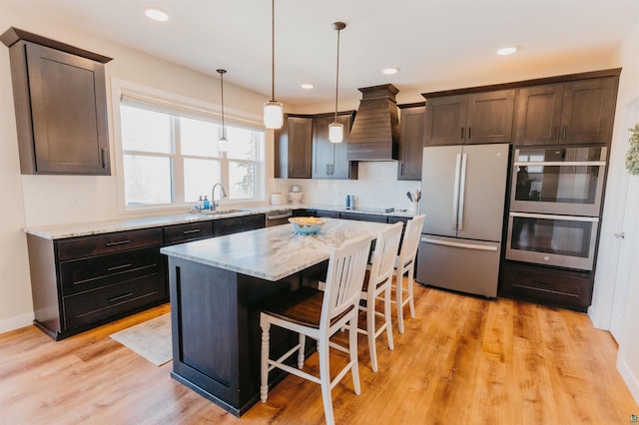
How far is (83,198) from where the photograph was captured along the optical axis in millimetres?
2992

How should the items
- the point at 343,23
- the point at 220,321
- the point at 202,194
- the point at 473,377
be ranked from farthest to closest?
the point at 202,194, the point at 343,23, the point at 473,377, the point at 220,321

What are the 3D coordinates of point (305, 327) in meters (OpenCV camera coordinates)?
(-0.08, 0.63, 1.70)

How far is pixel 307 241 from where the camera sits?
2279 millimetres

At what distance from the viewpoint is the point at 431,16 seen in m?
2.48

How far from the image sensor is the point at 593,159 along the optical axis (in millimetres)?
3025

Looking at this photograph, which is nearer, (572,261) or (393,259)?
(393,259)

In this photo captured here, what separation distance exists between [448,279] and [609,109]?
231 centimetres

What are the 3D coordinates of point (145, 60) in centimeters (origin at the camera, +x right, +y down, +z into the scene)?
(-190, -166, 337)

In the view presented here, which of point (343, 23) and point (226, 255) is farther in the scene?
point (343, 23)

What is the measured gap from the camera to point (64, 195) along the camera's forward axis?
2.86 m

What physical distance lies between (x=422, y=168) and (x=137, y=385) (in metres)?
3.54

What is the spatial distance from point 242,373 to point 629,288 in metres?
2.72

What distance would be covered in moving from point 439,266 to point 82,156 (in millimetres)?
3903

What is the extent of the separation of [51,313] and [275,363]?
2068 millimetres

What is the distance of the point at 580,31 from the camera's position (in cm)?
268

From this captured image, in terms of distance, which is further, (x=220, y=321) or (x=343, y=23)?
(x=343, y=23)

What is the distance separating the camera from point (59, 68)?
2.51 metres

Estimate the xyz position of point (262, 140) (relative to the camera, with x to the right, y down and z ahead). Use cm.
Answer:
(-94, -119, 508)

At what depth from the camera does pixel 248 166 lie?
4.97m

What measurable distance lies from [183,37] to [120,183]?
5.26 ft

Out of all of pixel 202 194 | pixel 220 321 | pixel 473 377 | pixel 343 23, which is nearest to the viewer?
pixel 220 321

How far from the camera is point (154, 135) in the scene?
3645mm
